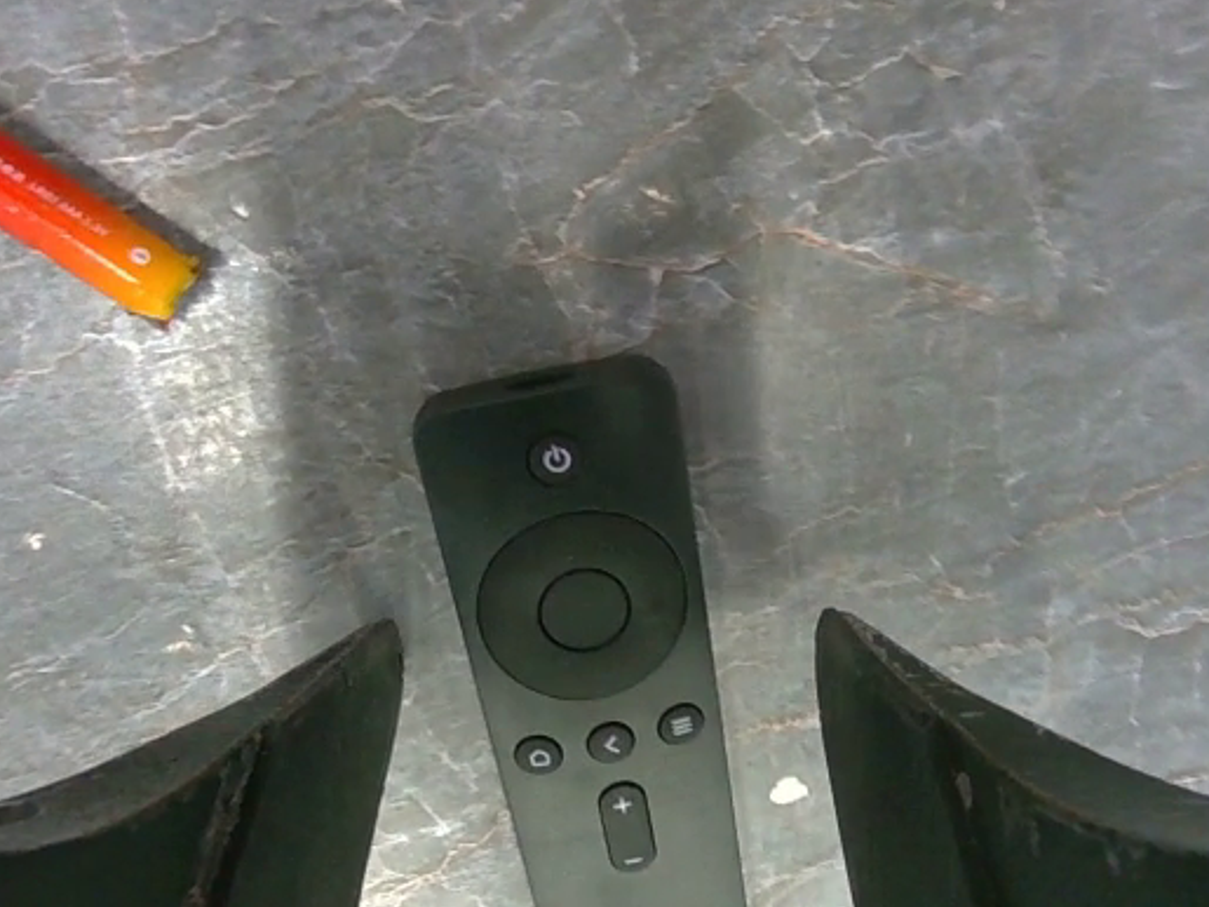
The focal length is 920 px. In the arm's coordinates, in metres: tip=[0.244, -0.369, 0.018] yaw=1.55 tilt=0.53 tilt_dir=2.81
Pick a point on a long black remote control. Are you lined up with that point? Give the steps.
Long black remote control: pixel (557, 480)
Where the gripper would land: (600, 644)
Error right in the picture: about -0.008 m
Error up in the picture: about 0.031 m
Picture right, in the arm's axes = (cos(yaw), sin(yaw)) = (cos(1.55), sin(1.55)) = (0.021, 1.000)
Picture up, in the arm's axes = (-sin(yaw), cos(yaw)) = (-1.000, 0.021)
Move = error right * picture right + error up * picture up = -0.008 * (0.021, 1.000) + 0.031 * (-1.000, 0.021) = (-0.031, -0.007) m
Target = tip + move = (0.244, -0.369) + (-0.031, -0.007) = (0.213, -0.376) m
Distance to move = sqrt((-0.031)^2 + (-0.007)^2) = 0.032 m
Lined up (within 0.02 m)? 0.032 >= 0.02, so no
